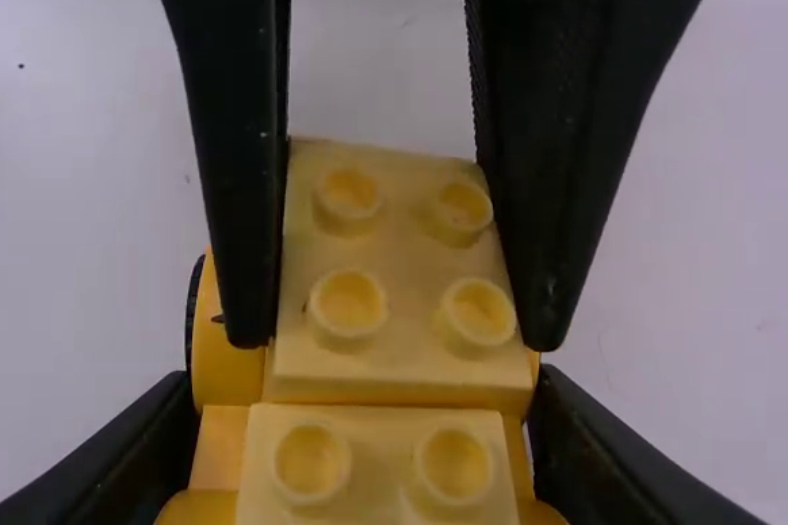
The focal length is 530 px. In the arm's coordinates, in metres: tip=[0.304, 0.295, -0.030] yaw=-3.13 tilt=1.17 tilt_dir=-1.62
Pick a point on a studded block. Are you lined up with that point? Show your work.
Studded block: at (396, 343)
Spot straight below the gripper: (360, 401)
Error right in the picture ≈ 0.000 m
Error up in the picture ≈ -0.006 m, ignoring height (the point only appears above the landing spot because of the viewpoint)
Picture right, in the arm's axes = (cos(yaw), sin(yaw)) = (cos(-3.13), sin(-3.13)) = (-1.000, -0.012)
Picture up, in the arm's axes = (-sin(yaw), cos(yaw)) = (0.012, -1.000)
Move = error right · picture right + error up · picture up = 0.000 · (-1.000, -0.012) + (-0.006) · (0.012, -1.000) = (0.000, 0.006) m
Goal = tip + move = (0.304, 0.295) + (0.000, 0.006) = (0.304, 0.301) m
Length of the move = √(0.000² + 0.006²) = 0.006 m
Lined up (within 0.02 m)? 0.006 < 0.02, so yes
